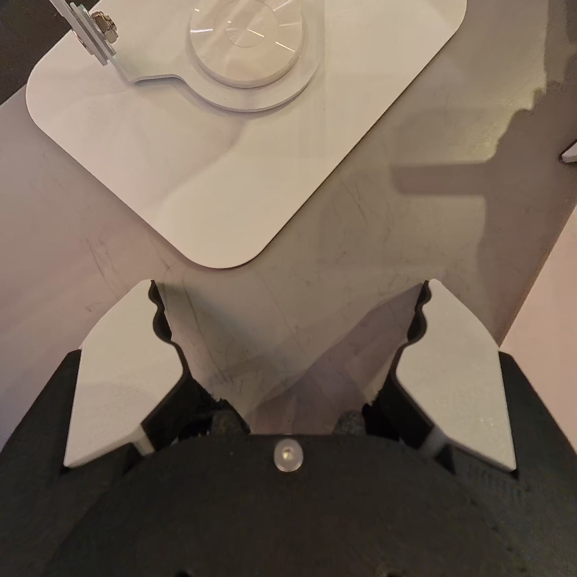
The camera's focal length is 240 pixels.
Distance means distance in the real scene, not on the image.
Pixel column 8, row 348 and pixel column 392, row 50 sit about 27.6cm from each other.
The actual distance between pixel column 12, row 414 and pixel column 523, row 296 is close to 28.5cm.
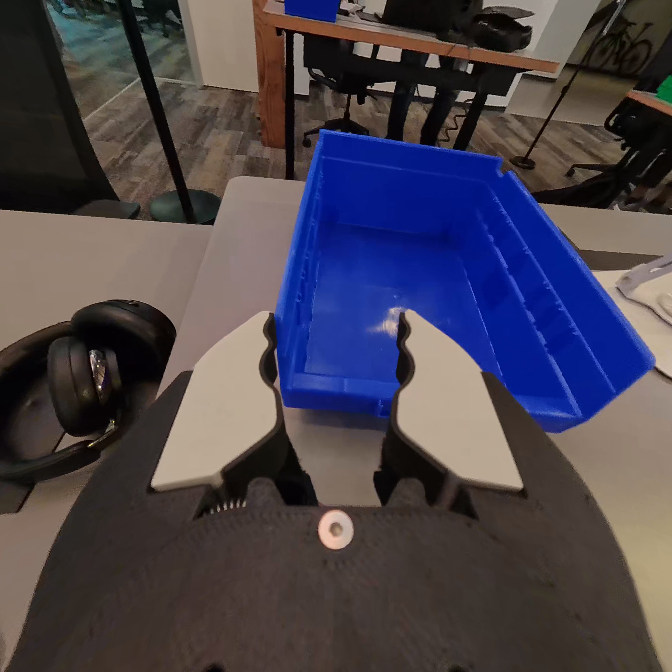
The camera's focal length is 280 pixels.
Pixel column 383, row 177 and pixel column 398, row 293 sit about 14.1cm from each other.
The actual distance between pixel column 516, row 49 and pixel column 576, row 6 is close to 655.5cm.
